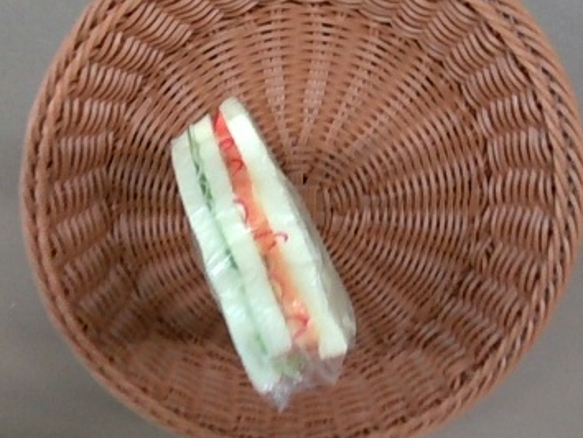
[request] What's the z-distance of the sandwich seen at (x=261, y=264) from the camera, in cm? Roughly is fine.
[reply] Approximately 30 cm.
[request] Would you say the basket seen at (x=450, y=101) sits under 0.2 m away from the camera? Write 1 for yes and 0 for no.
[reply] 0
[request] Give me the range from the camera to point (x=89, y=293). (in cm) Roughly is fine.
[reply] Approximately 36 cm.
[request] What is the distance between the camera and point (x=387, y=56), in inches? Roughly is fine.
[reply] Approximately 14 in.
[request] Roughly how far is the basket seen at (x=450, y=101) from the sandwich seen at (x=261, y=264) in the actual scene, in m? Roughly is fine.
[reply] Approximately 0.15 m.
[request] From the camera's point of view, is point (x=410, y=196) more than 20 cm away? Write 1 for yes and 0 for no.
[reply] 1
